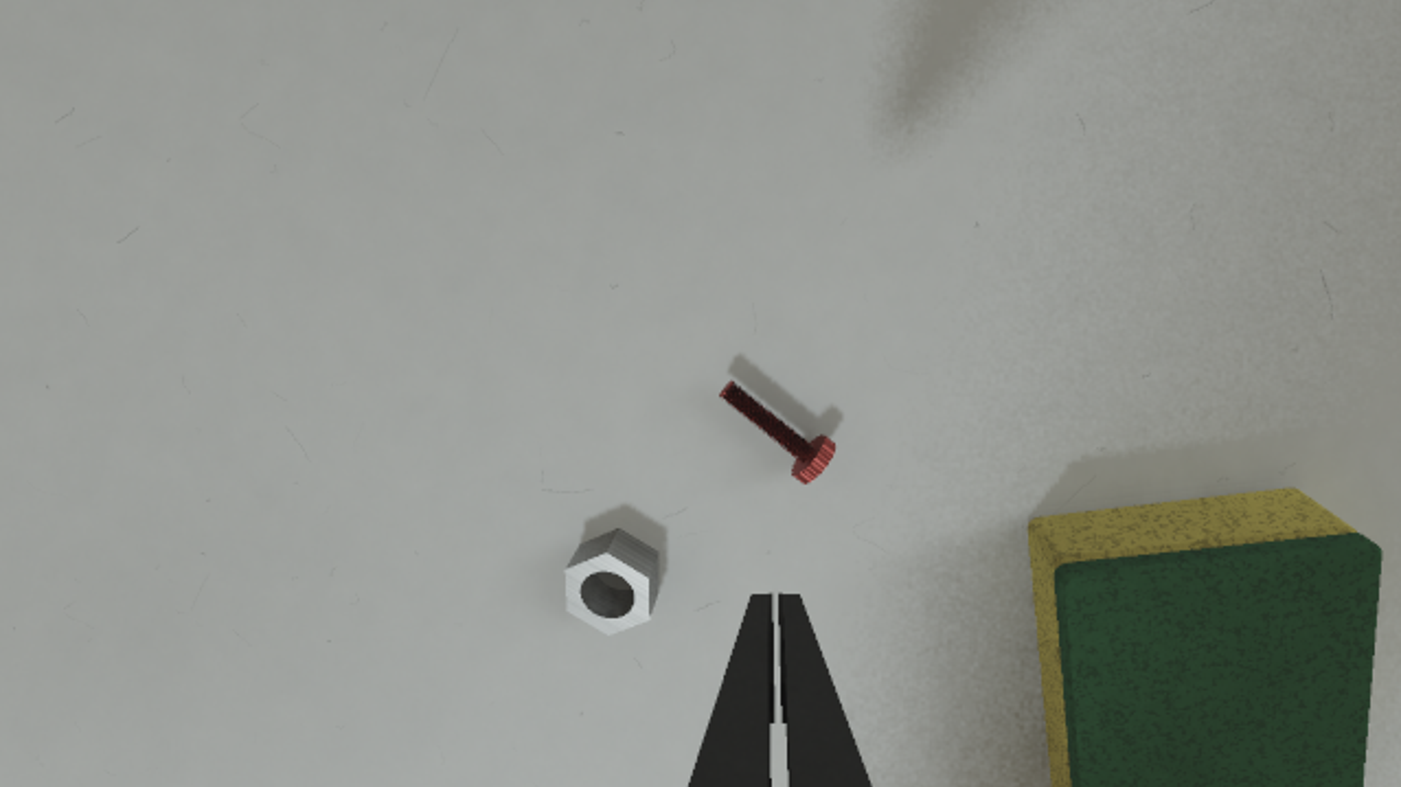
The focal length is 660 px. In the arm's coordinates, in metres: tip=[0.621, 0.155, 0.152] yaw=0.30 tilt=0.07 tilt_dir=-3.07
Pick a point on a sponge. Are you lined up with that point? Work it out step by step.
Sponge: at (1206, 687)
Where the gripper would land: (792, 389)
Offset right in the picture ≈ 0.104 m
Offset up in the picture ≈ -0.069 m
Picture right, in the arm's axes = (cos(yaw), sin(yaw)) = (cos(0.30), sin(0.30)) = (0.955, 0.296)
Picture up, in the arm's axes = (-sin(yaw), cos(yaw)) = (-0.296, 0.955)
Move = offset right × picture right + offset up × picture up = 0.104 × (0.955, 0.296) + (-0.069) × (-0.296, 0.955) = (0.120, -0.035) m
Goal = tip + move = (0.621, 0.155) + (0.120, -0.035) = (0.741, 0.120) m
Distance to move = √(0.120² + (-0.035)²) = 0.125 m
Lined up (within 0.02 m)? 0.125 ≥ 0.02, so no
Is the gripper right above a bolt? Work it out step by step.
Bolt: at (805, 450)
Where the gripper would land: (792, 389)
Offset right in the picture ≈ 0.003 m
Offset up in the picture ≈ -0.014 m
Picture right, in the arm's axes = (cos(yaw), sin(yaw)) = (cos(0.30), sin(0.30)) = (0.955, 0.296)
Picture up, in the arm's axes = (-sin(yaw), cos(yaw)) = (-0.296, 0.955)
Move = offset right × picture right + offset up × picture up = 0.003 × (0.955, 0.296) + (-0.014) × (-0.296, 0.955) = (0.007, -0.012) m
Goal = tip + move = (0.621, 0.155) + (0.007, -0.012) = (0.628, 0.143) m
Distance to move = √(0.007² + (-0.012)²) = 0.014 m
Lined up (within 0.02 m)? 0.014 < 0.02, so yes
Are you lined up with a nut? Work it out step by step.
Nut: at (604, 597)
Where the gripper would land: (792, 389)
Offset right in the picture ≈ -0.060 m
Offset up in the picture ≈ -0.067 m
Picture right, in the arm's axes = (cos(yaw), sin(yaw)) = (cos(0.30), sin(0.30)) = (0.955, 0.296)
Picture up, in the arm's axes = (-sin(yaw), cos(yaw)) = (-0.296, 0.955)
Move = offset right × picture right + offset up × picture up = -0.060 × (0.955, 0.296) + (-0.067) × (-0.296, 0.955) = (-0.037, -0.082) m
Goal = tip + move = (0.621, 0.155) + (-0.037, -0.082) = (0.584, 0.073) m
Distance to move = √((-0.037)² + (-0.082)²) = 0.090 m
Lined up (within 0.02 m)? 0.090 ≥ 0.02, so no
